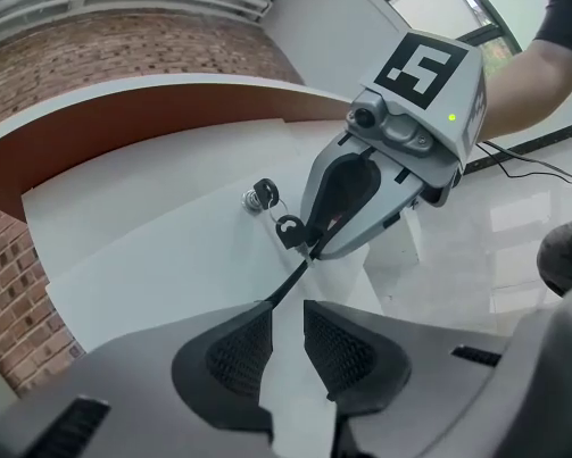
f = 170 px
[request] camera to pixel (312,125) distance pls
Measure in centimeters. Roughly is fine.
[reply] 34
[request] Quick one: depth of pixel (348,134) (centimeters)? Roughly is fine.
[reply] 15
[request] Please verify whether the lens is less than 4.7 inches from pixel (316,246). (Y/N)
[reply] N
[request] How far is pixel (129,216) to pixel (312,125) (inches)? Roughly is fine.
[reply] 14
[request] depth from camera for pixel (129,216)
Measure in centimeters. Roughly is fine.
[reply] 12
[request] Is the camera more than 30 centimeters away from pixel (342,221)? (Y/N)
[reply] N
